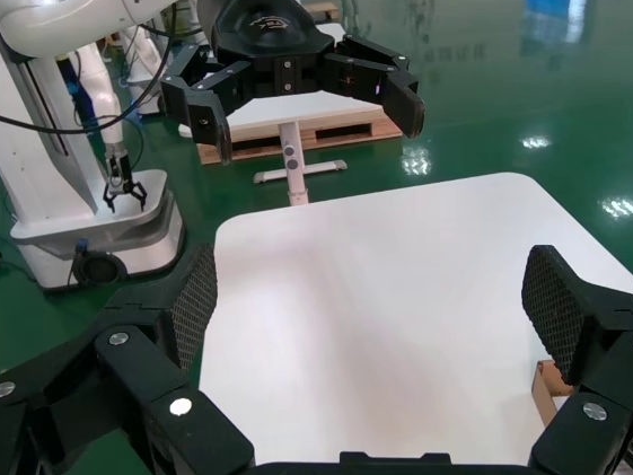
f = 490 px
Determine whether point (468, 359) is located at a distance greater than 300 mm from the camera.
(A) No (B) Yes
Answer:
(B)
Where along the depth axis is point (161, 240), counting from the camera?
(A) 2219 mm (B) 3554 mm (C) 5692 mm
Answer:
(A)
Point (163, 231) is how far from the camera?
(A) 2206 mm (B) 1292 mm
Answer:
(A)
